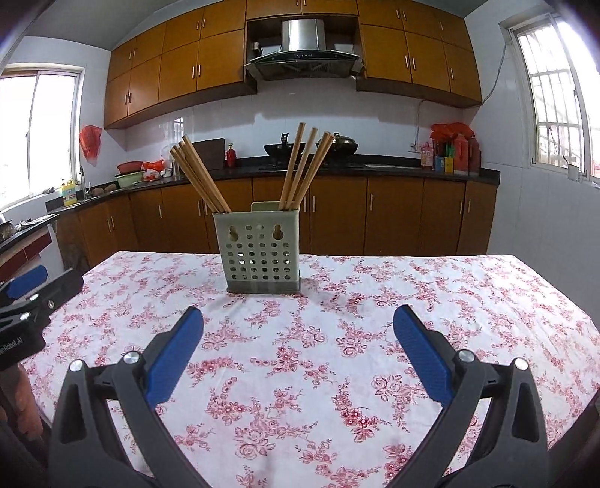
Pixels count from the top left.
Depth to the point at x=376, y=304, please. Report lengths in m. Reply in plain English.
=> Seen from the camera, the point at x=376, y=304 lies at a depth of 0.34 m.
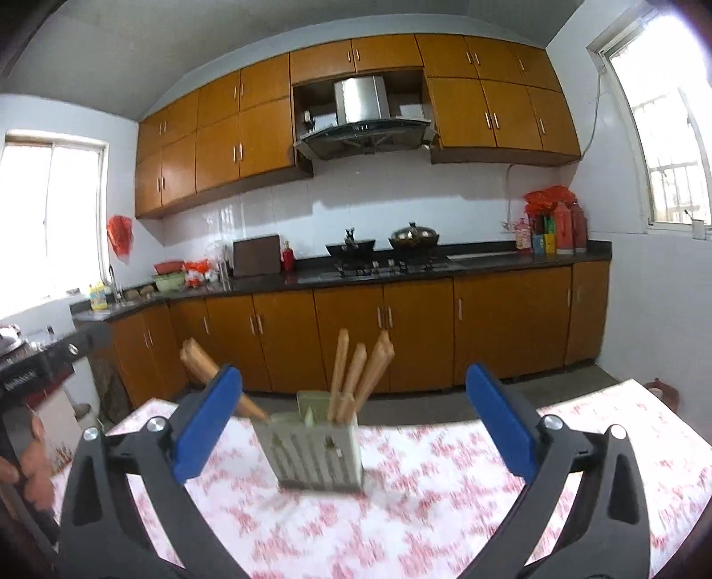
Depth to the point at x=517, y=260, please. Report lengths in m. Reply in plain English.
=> Seen from the camera, the point at x=517, y=260 lies at a depth of 1.39 m.
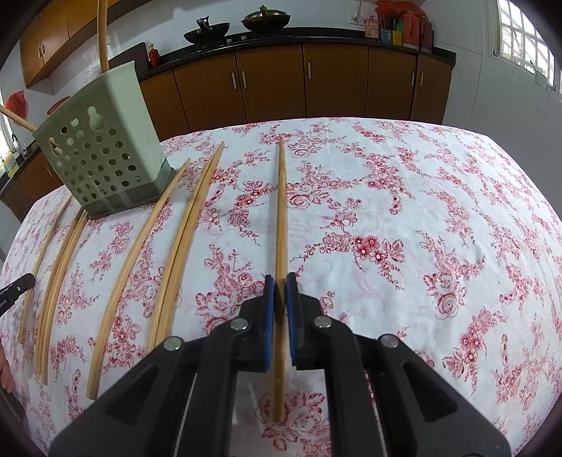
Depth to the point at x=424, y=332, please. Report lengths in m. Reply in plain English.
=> Seen from the camera, the point at x=424, y=332 lies at a depth of 0.10 m.
